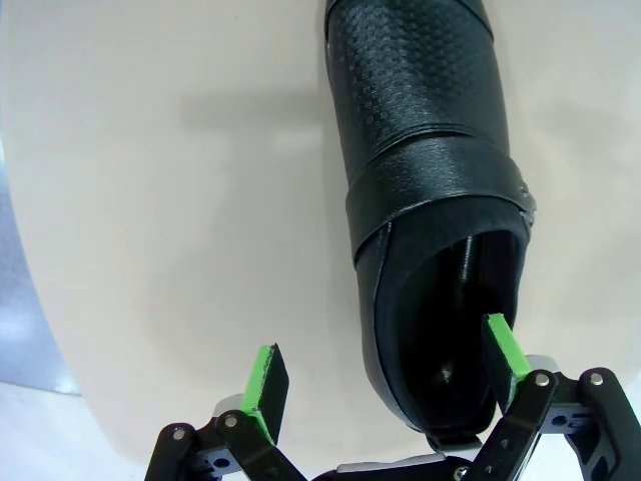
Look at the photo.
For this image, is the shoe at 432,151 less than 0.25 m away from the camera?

yes

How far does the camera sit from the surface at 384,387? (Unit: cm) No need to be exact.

15 cm

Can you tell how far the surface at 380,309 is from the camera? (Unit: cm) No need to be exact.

13 cm

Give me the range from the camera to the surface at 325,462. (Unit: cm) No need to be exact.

29 cm

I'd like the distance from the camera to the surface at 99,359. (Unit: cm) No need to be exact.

23 cm

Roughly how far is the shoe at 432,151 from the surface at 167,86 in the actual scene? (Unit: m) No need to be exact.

0.14 m

